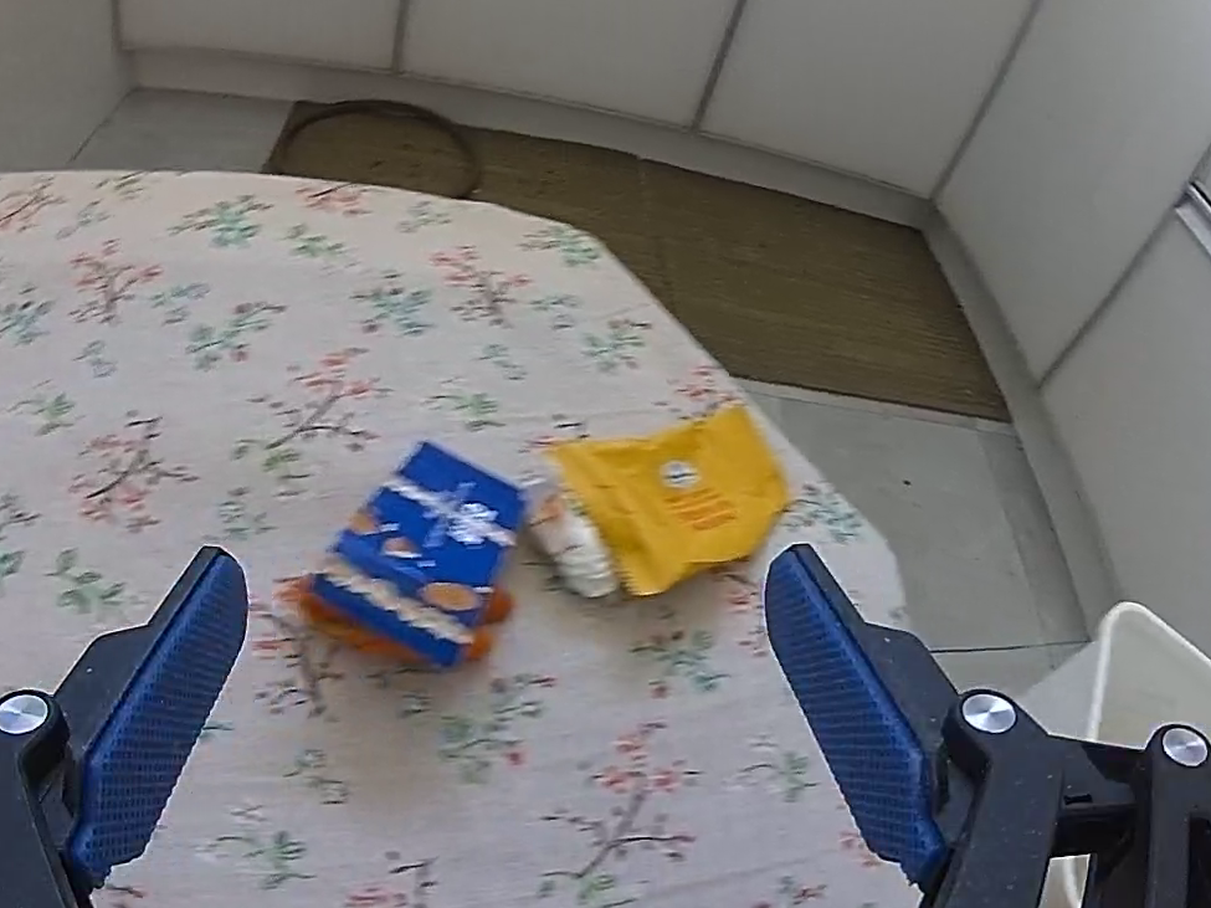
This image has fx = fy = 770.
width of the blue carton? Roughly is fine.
6 centimetres
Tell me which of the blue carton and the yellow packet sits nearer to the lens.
The blue carton
